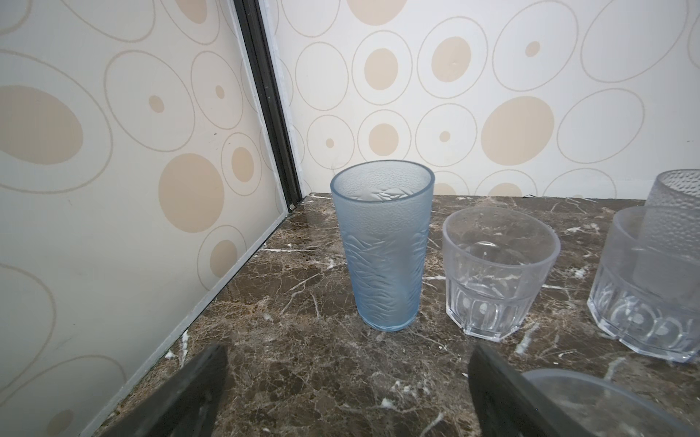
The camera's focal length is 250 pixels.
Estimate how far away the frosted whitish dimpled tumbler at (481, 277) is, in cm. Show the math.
Physical size ≈ 11.4 cm
Endpoints: (458, 325), (515, 211)
Size in the image = √((515 − 458)² + (325 − 211)²) = 127 px
Distance from the camera = focal length × physical size / size in the image = 250 × 11.4 / 127 = 22.4 cm
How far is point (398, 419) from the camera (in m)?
0.183
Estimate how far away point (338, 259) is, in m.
0.345
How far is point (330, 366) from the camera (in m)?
0.222
